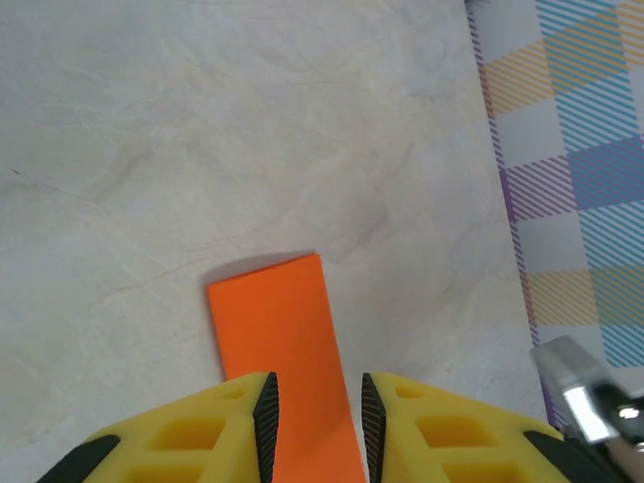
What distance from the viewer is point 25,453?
0.509 feet

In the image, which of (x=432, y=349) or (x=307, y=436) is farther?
(x=432, y=349)

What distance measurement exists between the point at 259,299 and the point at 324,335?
0.063 metres

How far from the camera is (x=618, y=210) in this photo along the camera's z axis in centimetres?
55.6

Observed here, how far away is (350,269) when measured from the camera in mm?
311

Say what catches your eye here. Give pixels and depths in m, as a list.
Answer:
- paper [277,332]: 0.251 m

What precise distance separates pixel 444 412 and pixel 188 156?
0.649 feet

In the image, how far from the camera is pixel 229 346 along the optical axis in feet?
0.737

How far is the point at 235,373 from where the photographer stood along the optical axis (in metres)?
0.225

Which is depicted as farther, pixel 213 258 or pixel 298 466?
pixel 298 466

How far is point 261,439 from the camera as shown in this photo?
76 millimetres

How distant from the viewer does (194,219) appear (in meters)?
0.222

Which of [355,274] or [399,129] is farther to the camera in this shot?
[399,129]

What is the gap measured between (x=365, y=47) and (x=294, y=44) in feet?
0.331

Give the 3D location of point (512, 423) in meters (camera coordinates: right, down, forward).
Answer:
(0.032, 0.030, 0.064)

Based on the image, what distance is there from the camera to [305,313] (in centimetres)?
27.0

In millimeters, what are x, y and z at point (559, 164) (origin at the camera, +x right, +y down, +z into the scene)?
(370, -119, 595)

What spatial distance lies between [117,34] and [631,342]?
0.718 m
